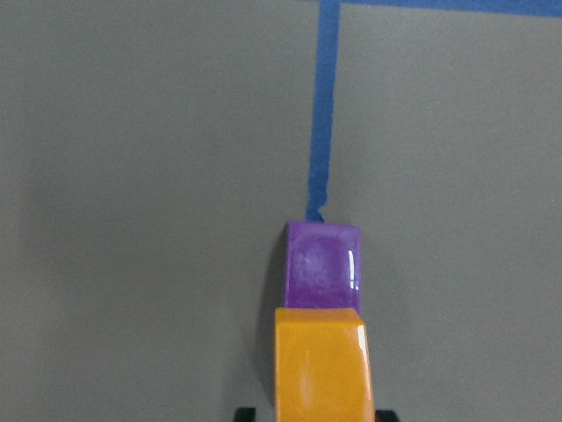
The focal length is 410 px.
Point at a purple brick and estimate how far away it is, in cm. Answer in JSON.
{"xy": [322, 263], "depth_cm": 18.1}
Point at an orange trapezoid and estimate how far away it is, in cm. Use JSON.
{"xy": [320, 364], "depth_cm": 14.1}
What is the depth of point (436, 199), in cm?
19.5
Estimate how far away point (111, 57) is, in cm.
19.1
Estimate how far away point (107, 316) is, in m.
0.195
